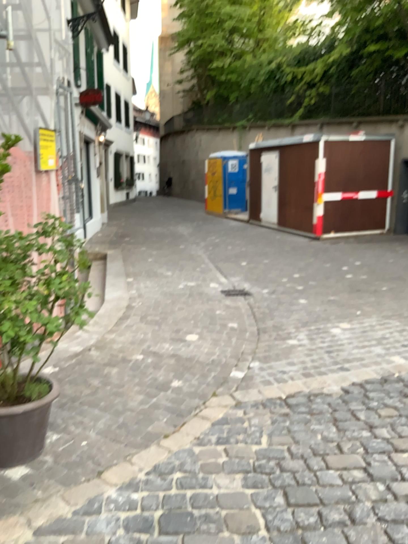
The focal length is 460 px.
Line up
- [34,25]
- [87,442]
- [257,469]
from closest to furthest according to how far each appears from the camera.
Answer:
[257,469] → [87,442] → [34,25]

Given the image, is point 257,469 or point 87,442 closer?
point 257,469

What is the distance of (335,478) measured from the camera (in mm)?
2387

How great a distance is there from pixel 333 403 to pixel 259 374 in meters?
0.68

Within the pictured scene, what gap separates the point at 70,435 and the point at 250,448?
106cm

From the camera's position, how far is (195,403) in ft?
10.5

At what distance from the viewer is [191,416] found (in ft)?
9.91

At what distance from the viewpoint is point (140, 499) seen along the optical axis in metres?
2.19

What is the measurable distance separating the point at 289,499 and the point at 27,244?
181 cm

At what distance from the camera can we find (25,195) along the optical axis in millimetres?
4336

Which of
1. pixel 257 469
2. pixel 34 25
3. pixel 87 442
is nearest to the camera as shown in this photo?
pixel 257 469

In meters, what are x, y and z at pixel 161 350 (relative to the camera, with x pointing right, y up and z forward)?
(-0.39, -0.72, 4.10)

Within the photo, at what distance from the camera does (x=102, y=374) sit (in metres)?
3.59

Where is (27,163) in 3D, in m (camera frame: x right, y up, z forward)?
(-1.69, 1.02, 4.38)

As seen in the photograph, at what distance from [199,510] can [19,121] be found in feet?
11.7

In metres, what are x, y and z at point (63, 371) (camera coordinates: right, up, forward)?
(-1.12, -0.80, 3.63)

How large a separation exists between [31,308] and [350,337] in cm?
327

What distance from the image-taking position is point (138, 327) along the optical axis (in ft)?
15.4

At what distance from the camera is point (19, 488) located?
224cm

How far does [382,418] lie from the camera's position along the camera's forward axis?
118 inches

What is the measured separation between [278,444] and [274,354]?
1.41m

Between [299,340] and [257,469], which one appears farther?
[299,340]
